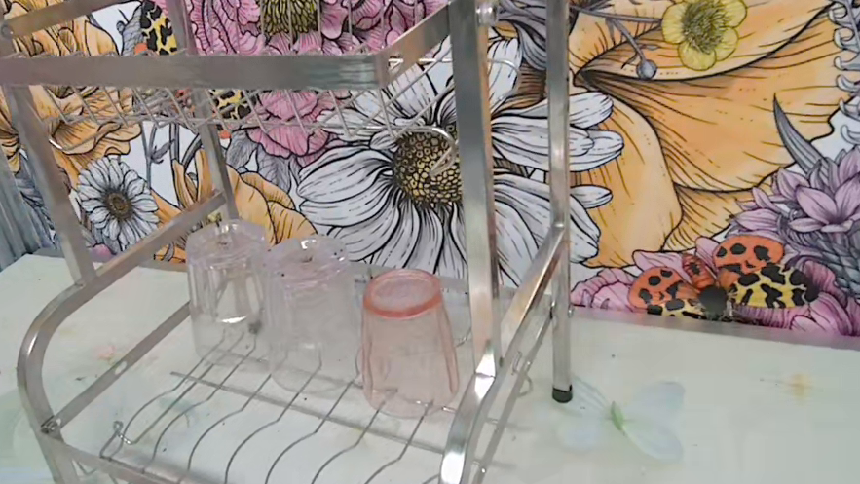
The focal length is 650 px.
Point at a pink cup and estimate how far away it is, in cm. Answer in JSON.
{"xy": [408, 341], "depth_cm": 43.7}
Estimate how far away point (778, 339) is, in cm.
57.0
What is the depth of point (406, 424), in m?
0.536
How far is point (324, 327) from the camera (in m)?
0.484
